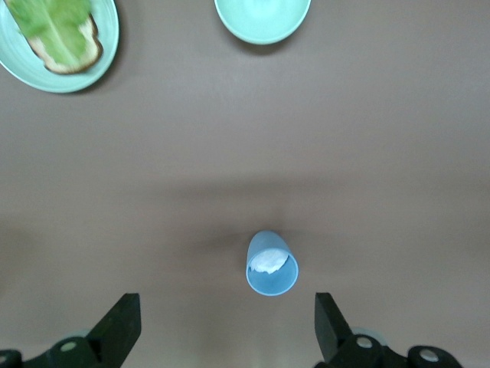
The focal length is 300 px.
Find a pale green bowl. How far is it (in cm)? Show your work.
Pixel: (262, 14)
Edges: (222, 22), (302, 22)
Span in the image = 302 - 222 = 80 px
True span ≈ 11.4 cm
Distance from the camera = focal length × true span / span in the image = 300 × 11.4 / 80 = 42.8 cm
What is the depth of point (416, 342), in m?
0.605
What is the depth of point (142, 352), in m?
0.600
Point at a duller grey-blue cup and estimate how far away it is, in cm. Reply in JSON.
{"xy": [271, 264], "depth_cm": 50.9}
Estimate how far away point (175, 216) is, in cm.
53.3
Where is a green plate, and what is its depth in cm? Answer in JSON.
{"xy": [57, 89], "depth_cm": 46.0}
